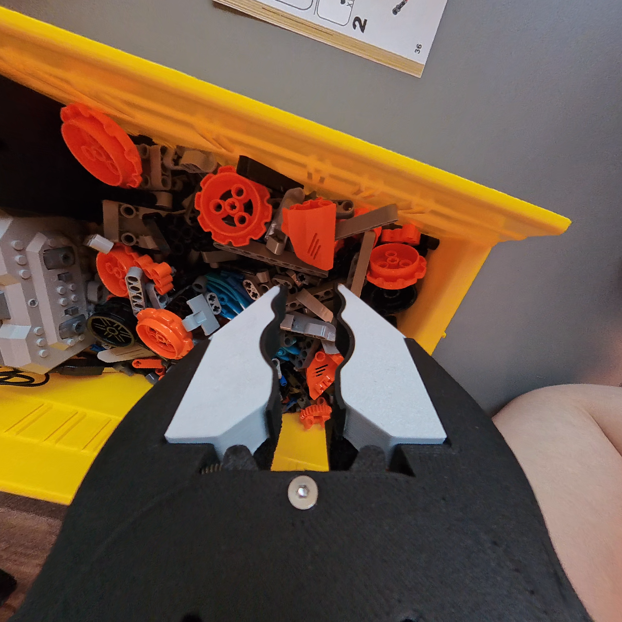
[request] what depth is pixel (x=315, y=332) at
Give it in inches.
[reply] Approx. 6.4 inches.
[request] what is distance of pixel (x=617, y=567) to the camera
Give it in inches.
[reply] Approx. 5.8 inches.
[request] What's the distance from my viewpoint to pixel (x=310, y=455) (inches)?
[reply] Approx. 8.4 inches.
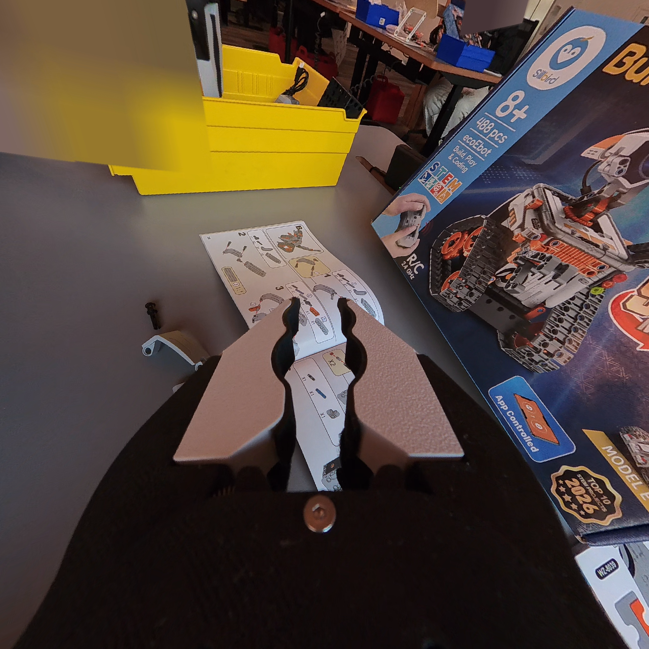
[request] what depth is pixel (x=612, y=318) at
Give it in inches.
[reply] Approx. 6.6 inches.
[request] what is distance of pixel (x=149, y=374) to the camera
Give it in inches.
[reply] Approx. 7.7 inches.
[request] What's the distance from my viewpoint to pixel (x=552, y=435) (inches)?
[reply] Approx. 7.0 inches.
